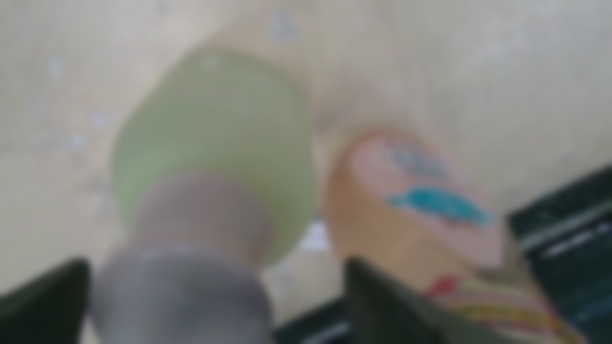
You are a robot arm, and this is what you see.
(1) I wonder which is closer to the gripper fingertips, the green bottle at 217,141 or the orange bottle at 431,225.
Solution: the green bottle
